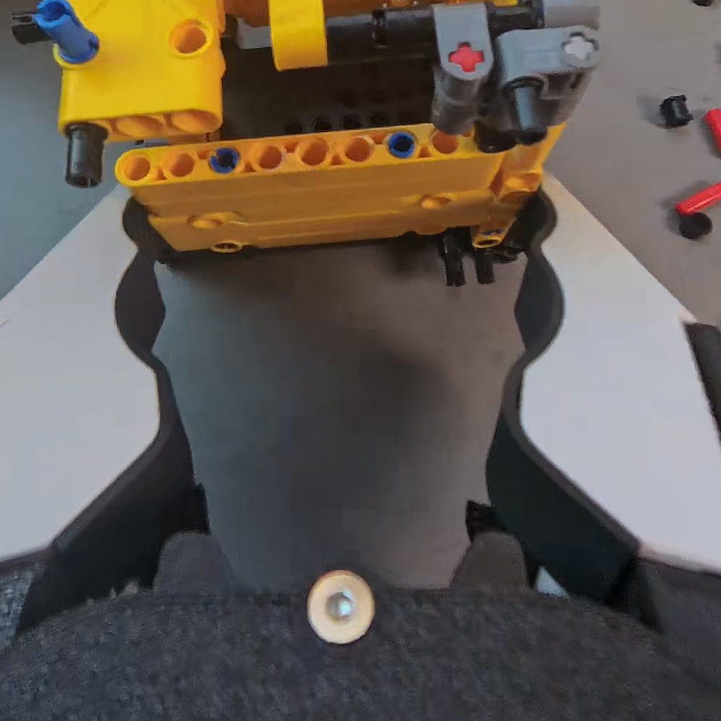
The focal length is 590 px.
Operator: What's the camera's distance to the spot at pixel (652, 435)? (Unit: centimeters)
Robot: The depth is 7.6 centimeters.
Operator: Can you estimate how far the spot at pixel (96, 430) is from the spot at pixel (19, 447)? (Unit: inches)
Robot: Just about 0.3 inches.
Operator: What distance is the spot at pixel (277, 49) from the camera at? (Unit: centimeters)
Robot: Its depth is about 8.4 centimeters.
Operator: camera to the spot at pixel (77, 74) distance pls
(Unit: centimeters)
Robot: Somewhere near 8.3 centimeters.
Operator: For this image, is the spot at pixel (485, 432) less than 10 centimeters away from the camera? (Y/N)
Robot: N
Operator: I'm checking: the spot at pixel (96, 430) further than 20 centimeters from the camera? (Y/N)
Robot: N
